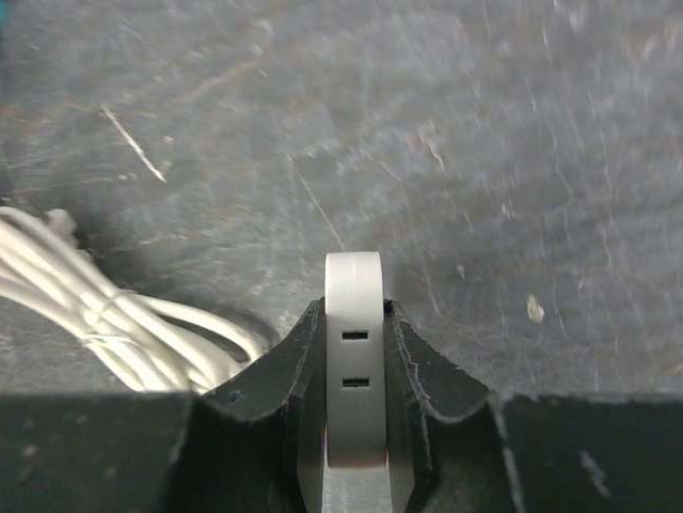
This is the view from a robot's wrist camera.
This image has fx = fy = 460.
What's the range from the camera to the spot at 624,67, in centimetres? 19 centimetres
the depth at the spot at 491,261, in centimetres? 20 centimetres
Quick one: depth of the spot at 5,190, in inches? 12 inches
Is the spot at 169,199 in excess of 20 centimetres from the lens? yes
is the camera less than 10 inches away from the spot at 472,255 yes
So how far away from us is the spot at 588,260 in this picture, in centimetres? 18 centimetres
